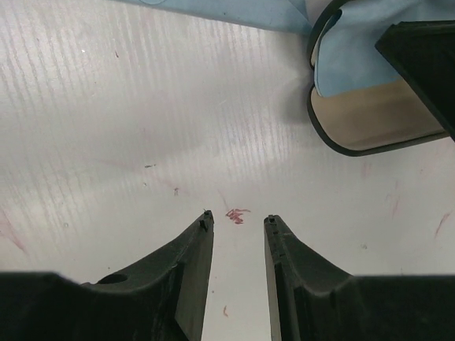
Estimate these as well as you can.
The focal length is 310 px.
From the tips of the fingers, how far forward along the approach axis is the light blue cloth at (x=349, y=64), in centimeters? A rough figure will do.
11 cm from the fingertips.

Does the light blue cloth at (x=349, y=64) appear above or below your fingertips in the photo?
The light blue cloth at (x=349, y=64) appears above the fingertips in the photo.

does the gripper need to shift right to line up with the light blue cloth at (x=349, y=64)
Yep.

